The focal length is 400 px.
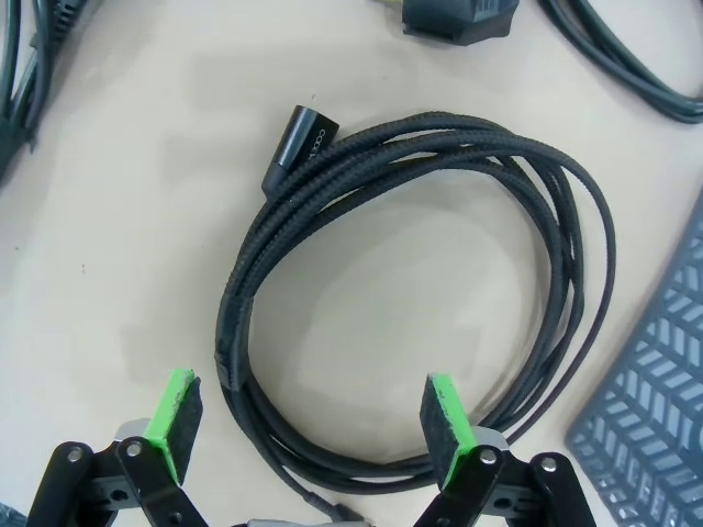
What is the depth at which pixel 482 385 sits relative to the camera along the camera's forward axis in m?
0.174

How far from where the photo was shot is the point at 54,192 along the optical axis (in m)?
0.129

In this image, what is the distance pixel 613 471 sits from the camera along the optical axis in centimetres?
15.4

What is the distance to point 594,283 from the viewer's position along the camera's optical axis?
0.168 metres

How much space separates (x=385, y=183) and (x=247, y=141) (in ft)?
0.167

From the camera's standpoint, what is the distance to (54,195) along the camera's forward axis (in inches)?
5.07

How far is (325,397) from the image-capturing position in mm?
164

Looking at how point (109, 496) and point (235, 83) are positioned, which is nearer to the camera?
point (109, 496)

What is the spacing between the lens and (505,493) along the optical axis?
8.5 centimetres

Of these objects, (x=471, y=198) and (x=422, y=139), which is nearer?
(x=422, y=139)

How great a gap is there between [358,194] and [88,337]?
0.130 metres

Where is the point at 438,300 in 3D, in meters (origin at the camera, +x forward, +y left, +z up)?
(0.157, -0.034, -0.012)

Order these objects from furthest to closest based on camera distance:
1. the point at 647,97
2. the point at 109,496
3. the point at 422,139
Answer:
the point at 647,97 → the point at 422,139 → the point at 109,496

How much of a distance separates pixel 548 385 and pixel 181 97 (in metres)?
0.210

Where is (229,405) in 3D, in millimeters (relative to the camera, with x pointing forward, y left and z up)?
(152, 51, -55)

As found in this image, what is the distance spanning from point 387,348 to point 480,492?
85 millimetres

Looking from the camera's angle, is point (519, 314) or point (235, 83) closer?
point (235, 83)

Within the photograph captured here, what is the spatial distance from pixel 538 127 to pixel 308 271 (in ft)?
0.354

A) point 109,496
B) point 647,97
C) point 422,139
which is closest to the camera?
point 109,496

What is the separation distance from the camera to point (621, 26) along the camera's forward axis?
135 mm

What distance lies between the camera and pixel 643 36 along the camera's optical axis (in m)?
0.138

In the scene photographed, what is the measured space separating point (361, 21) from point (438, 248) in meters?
0.090

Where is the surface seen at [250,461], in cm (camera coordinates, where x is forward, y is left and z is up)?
(17.3, 4.9, -9.2)
